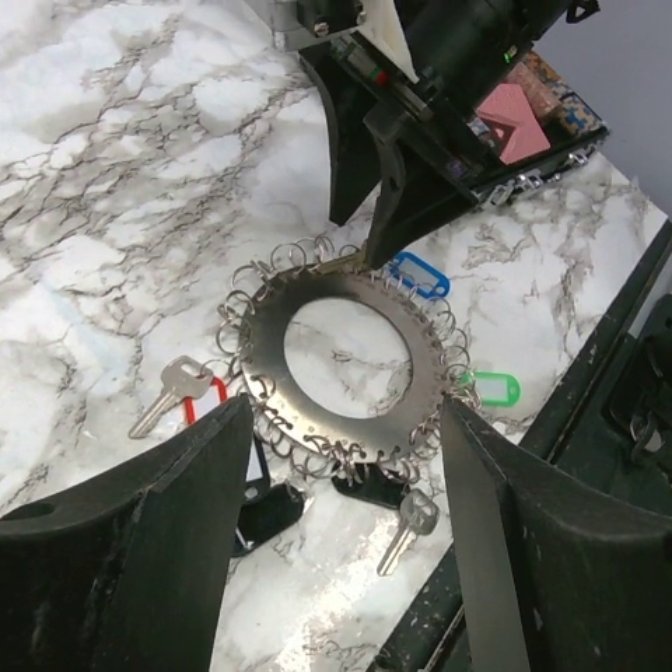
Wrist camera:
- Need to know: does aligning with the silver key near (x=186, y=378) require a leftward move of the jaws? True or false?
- true
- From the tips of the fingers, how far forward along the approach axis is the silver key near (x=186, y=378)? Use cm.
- approximately 9.3 cm
